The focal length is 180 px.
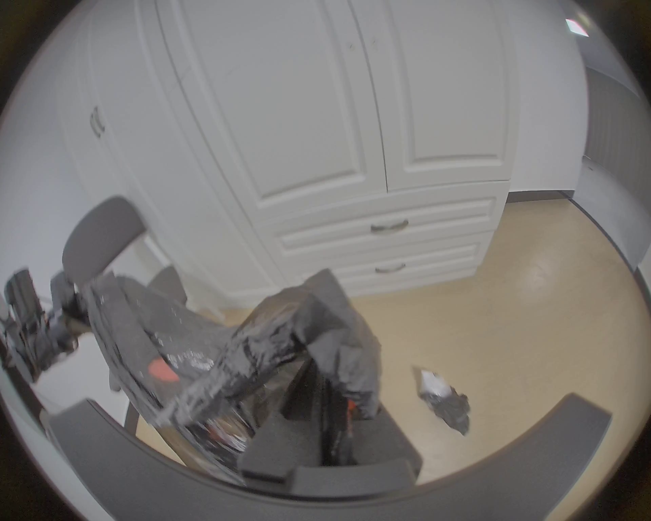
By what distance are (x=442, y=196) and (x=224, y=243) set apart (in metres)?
0.70

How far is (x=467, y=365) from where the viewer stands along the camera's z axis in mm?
429

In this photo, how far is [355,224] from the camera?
493 mm

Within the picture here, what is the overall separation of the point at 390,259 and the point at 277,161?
0.46m

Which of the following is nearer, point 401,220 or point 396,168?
point 396,168

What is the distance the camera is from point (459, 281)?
2.137ft

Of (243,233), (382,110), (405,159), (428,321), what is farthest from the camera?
(428,321)

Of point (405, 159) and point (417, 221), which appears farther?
point (417, 221)

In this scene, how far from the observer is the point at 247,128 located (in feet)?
1.04

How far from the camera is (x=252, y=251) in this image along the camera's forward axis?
587 millimetres

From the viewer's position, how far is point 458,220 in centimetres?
45.1

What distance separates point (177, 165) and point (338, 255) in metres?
0.57

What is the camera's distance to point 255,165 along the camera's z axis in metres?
0.38

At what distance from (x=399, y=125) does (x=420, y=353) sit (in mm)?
671

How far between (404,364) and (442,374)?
0.13 m

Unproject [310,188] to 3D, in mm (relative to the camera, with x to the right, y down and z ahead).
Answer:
(-35, -188, 425)

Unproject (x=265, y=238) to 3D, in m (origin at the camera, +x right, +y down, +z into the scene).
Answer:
(-0.190, -0.074, 0.546)

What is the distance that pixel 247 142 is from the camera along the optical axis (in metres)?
0.34

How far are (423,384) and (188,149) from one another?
0.92 m

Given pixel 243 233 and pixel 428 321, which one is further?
pixel 428 321

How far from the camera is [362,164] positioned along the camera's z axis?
0.38 meters

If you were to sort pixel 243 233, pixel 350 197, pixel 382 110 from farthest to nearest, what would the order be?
pixel 243 233, pixel 350 197, pixel 382 110

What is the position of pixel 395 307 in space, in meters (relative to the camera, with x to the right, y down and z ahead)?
(0.289, 0.185, 0.670)
